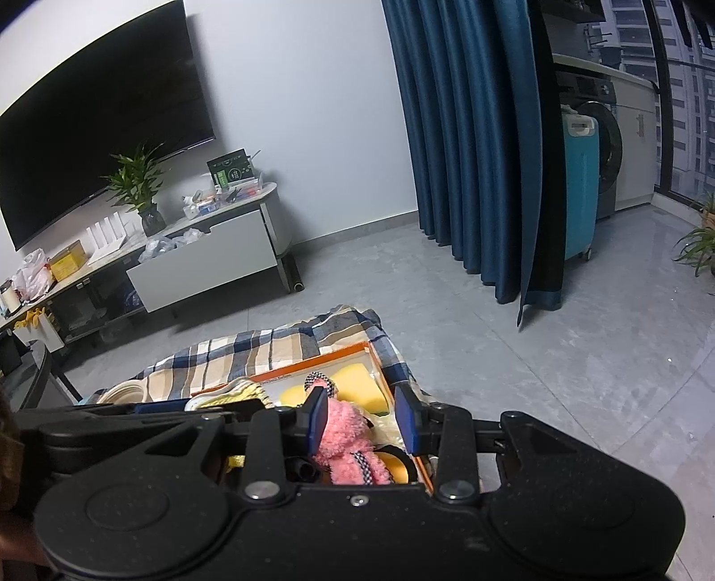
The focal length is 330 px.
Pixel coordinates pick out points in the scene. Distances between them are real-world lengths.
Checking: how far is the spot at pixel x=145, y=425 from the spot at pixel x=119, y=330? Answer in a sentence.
The vector from the spot at pixel x=145, y=425 to the spot at pixel x=119, y=330 has a length of 5.8 feet.

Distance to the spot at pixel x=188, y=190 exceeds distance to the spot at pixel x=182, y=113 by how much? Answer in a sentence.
The depth of the spot at pixel x=188, y=190 exceeds that of the spot at pixel x=182, y=113 by 0.8 feet.

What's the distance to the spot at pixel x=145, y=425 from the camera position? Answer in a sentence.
The camera sees the spot at pixel x=145, y=425 at a depth of 0.3 feet.

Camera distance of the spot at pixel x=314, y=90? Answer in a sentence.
The z-distance from the camera to the spot at pixel x=314, y=90 is 4.4 feet.

